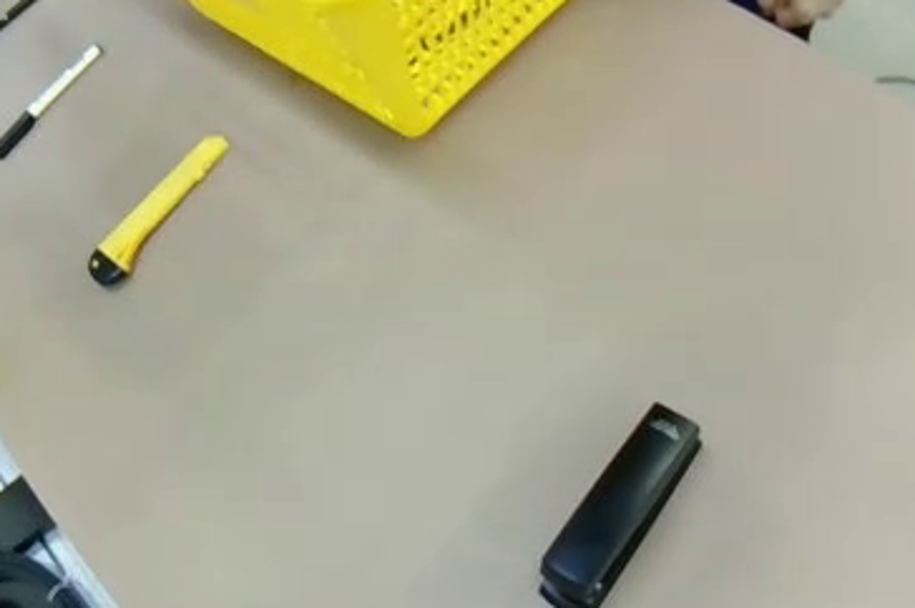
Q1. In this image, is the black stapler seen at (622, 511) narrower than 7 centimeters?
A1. Yes.

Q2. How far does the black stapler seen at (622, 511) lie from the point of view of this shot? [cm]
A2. About 43.8 centimeters.

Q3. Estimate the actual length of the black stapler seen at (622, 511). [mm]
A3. About 115 millimeters.

